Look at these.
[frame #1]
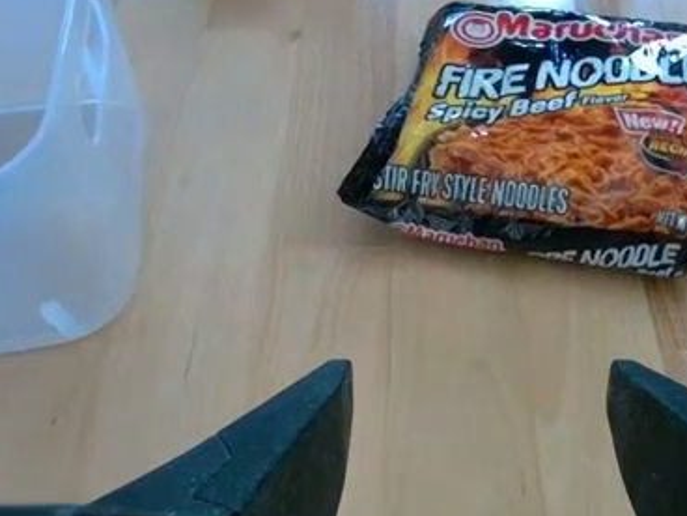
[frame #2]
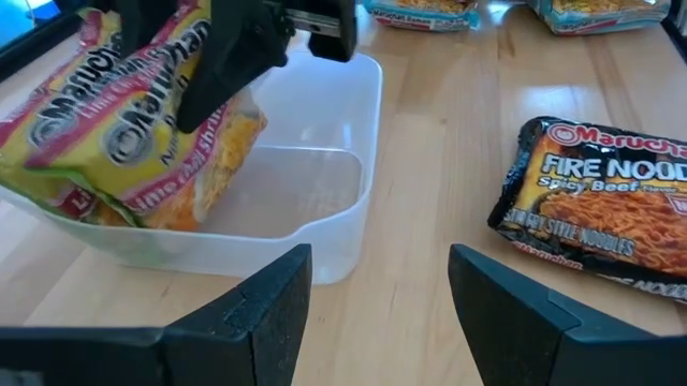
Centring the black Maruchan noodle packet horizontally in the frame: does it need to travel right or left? left
